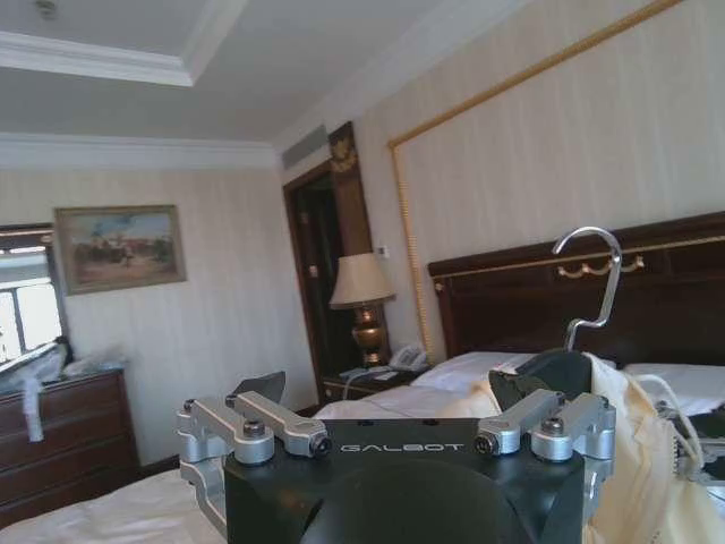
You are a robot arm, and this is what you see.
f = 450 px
> Compute the depth difference, the point at <74, 376> minus the point at <145, 495>.
Behind the point at <145, 495>, at a greater camera distance, sits the point at <74, 376>, by 127 cm.
> how far away is the point at <288, 167> from the camera in this shot
By my estimate, the point at <288, 167> is 397 cm from the camera.
> Estimate the distance from the camera to the point at <504, 130>.
The distance from the camera to the point at <504, 130> comes out to 221 cm.
> I'd like the distance from the camera to the point at <213, 107>.
From where the picture was taken, the point at <213, 107> is about 311 cm away.
> Under 500 cm from the camera, the point at <453, 27>? Return a boolean.
True
> Is the point at <11, 458> more than 100 cm from where the picture was taken? Return a boolean.
True
> Say how far the point at <74, 376> is from the point at <213, 107>.
The distance from the point at <74, 376> to the point at <213, 107> is 198 cm.
